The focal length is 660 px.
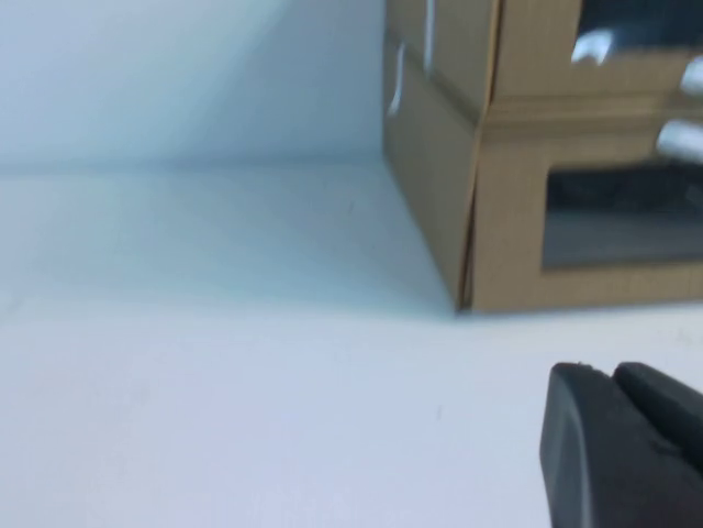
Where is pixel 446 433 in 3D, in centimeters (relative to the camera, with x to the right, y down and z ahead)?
(5.4, 8.6, 35.5)

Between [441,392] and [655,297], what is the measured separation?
0.591ft

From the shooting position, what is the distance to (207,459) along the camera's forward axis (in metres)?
0.34

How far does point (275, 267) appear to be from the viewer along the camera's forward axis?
514 mm

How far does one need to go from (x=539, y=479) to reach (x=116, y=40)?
0.56 m

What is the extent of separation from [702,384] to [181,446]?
29.7 centimetres

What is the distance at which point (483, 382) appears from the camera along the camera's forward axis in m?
0.39

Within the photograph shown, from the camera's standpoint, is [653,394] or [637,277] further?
[637,277]

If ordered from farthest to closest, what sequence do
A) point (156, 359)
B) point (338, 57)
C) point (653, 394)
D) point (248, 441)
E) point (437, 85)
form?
1. point (338, 57)
2. point (437, 85)
3. point (156, 359)
4. point (248, 441)
5. point (653, 394)

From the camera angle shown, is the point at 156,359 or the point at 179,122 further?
the point at 179,122

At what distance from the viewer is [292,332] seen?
438 mm

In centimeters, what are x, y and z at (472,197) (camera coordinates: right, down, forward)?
(7.9, -4.6, 41.0)

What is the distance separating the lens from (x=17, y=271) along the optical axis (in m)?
0.51

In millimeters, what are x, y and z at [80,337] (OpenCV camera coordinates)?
(-171, 42, 435)

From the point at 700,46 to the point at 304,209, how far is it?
33.9cm

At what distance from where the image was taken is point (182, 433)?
1.167 feet

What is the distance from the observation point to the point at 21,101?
667 mm

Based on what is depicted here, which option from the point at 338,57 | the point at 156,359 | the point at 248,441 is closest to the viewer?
the point at 248,441

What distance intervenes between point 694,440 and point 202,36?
0.65m

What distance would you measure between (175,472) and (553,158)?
0.898 ft

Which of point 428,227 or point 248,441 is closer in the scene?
point 248,441

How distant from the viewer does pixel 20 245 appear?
0.55m

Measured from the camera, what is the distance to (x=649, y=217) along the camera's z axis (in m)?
0.44
